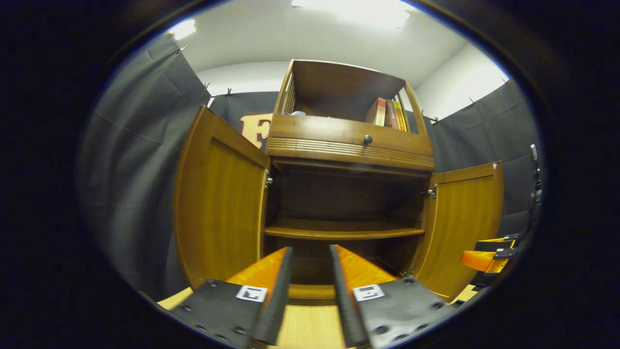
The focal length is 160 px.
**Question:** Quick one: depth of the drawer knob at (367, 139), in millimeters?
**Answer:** 401 millimeters.

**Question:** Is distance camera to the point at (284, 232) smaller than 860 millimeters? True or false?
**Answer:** True

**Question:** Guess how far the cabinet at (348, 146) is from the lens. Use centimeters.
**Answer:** Roughly 40.8 centimeters from the viewpoint.

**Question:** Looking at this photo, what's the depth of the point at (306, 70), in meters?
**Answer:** Roughly 0.578 meters from the viewpoint.

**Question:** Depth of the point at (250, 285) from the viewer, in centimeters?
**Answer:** Close to 6.5 centimeters.

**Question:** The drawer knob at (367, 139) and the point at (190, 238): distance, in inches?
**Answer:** It's about 17.9 inches.

